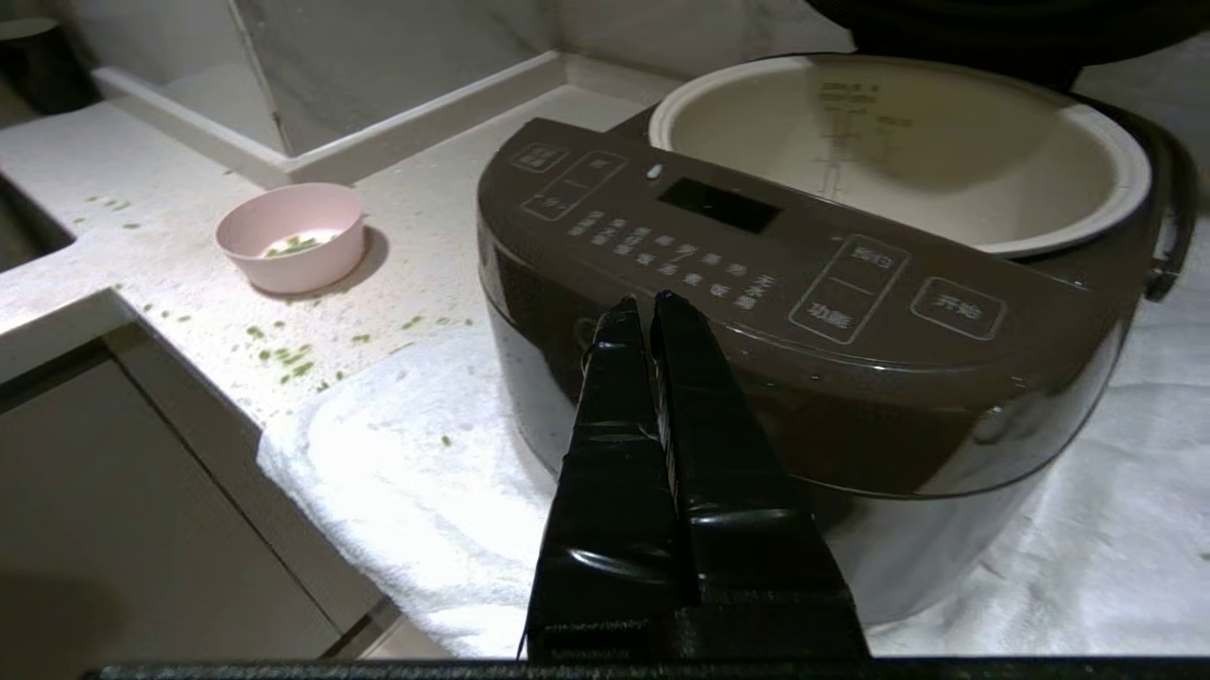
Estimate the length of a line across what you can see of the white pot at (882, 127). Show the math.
Actual size ≈ 22.8 cm
Endpoints: (710, 73), (1134, 208)
Apparent size = sqrt((1134 - 710)^2 + (208 - 73)^2) = 445 px
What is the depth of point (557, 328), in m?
0.213
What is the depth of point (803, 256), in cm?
19.0
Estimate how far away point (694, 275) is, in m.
0.191
